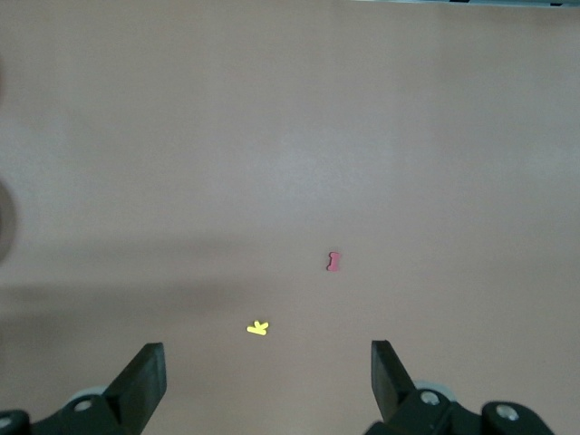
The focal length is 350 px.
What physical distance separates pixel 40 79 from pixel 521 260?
886 mm

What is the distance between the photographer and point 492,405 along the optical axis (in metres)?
0.103

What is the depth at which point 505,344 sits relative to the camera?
2.169ft

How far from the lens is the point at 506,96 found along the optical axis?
0.632 m

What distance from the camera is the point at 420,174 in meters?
0.623

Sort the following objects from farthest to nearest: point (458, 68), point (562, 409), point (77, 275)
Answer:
point (562, 409) > point (458, 68) > point (77, 275)

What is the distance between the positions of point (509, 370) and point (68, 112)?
906 millimetres

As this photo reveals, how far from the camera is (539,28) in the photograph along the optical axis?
0.631m

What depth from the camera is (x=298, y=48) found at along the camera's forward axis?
58.7cm

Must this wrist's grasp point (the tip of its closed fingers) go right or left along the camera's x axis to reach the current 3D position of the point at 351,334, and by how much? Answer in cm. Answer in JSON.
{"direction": "right", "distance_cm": 11.7}

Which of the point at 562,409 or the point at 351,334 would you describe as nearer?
the point at 351,334

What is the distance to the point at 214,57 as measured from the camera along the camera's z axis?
1.878ft

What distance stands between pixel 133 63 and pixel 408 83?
0.461 metres

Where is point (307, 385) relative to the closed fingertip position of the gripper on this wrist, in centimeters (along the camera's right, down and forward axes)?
(3.9, 23.8, 46.0)

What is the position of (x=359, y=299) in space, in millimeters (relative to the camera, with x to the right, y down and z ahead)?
(120, 144, 624)

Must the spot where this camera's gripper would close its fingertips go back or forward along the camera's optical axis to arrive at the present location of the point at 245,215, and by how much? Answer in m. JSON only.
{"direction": "forward", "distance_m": 0.430}

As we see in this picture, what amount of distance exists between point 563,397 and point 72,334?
91.4 centimetres

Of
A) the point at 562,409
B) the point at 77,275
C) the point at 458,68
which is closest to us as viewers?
the point at 77,275

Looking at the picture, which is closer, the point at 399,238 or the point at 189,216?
the point at 189,216

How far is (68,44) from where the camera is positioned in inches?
21.55

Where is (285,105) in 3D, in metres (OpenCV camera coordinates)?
(-0.010, -0.191, 0.590)

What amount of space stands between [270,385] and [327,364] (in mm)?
107

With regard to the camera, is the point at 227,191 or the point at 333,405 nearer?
the point at 227,191

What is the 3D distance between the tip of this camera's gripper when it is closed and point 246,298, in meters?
0.450

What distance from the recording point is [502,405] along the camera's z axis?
10.0cm

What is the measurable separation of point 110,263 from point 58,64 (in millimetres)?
325

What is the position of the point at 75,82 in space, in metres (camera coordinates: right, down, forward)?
(-0.344, -0.216, 0.552)
